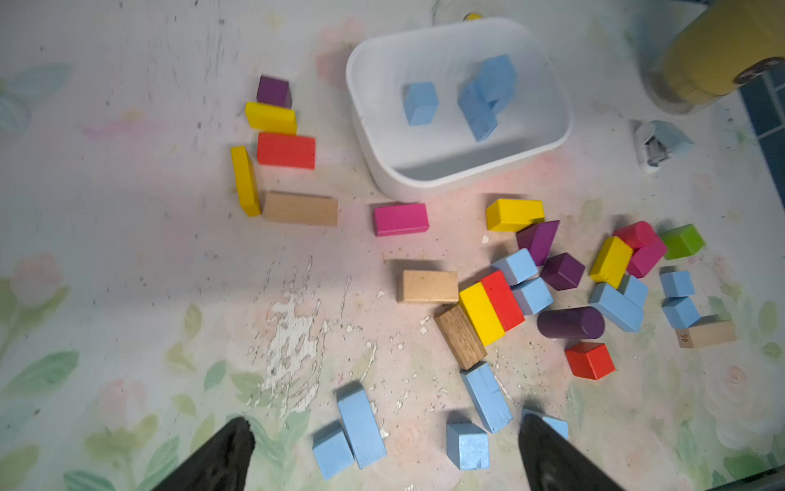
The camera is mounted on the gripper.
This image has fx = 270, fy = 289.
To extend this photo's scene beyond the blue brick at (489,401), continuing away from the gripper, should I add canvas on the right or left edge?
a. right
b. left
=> a
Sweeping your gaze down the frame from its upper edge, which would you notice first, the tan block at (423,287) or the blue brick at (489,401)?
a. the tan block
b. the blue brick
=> a
